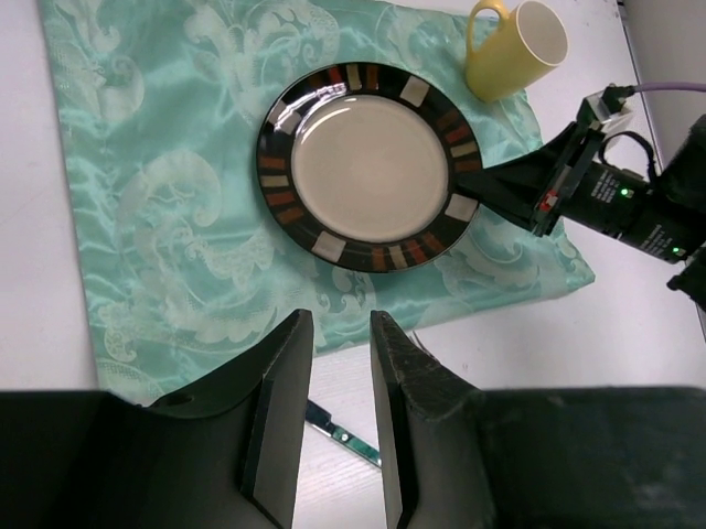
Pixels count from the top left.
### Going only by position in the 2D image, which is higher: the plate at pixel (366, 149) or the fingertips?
the plate at pixel (366, 149)

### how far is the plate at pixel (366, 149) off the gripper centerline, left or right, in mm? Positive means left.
-18

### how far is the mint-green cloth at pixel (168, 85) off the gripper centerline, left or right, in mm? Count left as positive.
+164

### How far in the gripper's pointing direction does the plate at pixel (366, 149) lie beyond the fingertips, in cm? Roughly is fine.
30

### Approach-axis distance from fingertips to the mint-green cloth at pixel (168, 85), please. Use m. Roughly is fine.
0.30

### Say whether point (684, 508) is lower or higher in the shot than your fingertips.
lower

